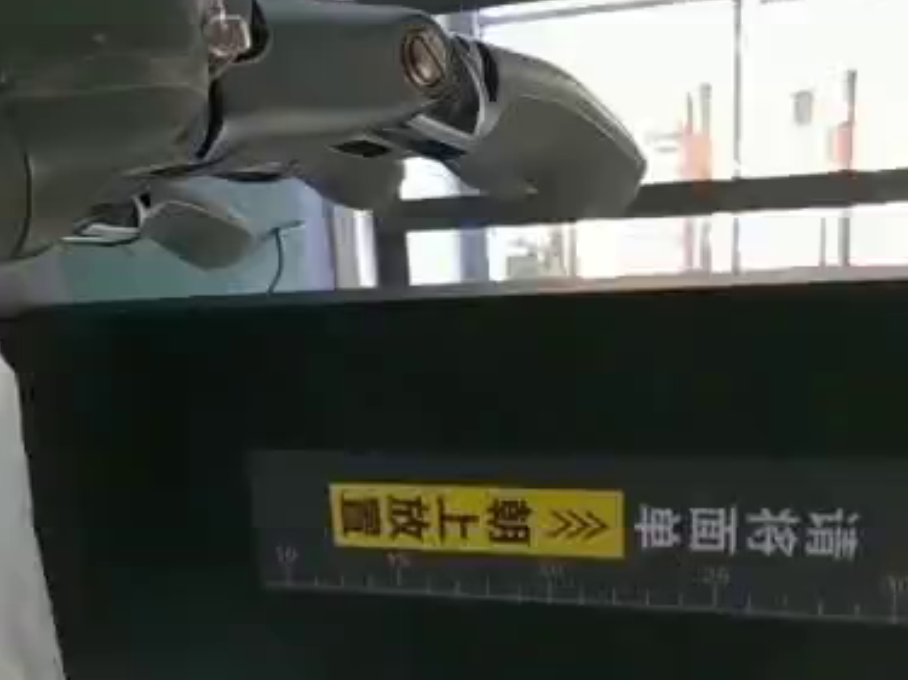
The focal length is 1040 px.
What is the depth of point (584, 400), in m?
0.26
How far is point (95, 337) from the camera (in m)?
0.30
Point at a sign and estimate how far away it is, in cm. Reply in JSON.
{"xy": [722, 536], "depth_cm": 25.6}
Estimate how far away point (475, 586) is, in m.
0.28
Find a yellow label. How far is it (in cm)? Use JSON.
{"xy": [388, 516], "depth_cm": 28.5}
